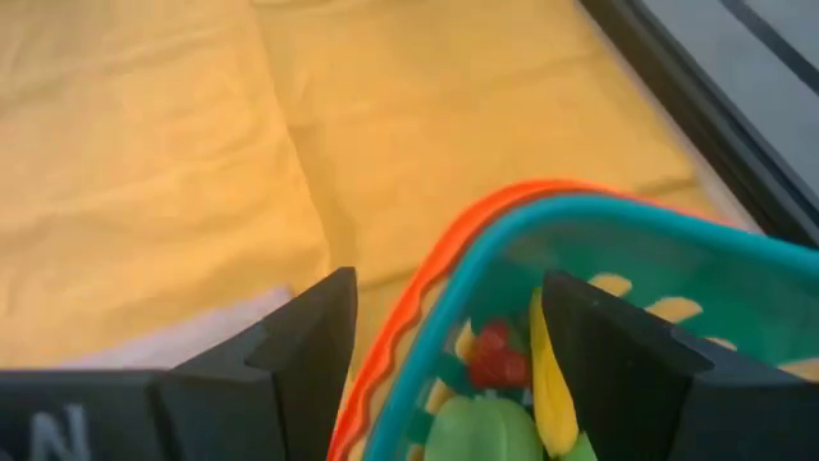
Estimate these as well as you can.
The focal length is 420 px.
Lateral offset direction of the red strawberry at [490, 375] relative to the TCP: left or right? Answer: right
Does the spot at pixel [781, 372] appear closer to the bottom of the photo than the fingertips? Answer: yes
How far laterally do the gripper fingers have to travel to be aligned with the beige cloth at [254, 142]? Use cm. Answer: 10.7cm left
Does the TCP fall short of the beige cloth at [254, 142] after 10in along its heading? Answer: no
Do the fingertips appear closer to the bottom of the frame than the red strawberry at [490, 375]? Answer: no
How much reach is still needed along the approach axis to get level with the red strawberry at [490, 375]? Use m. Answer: 0.044m
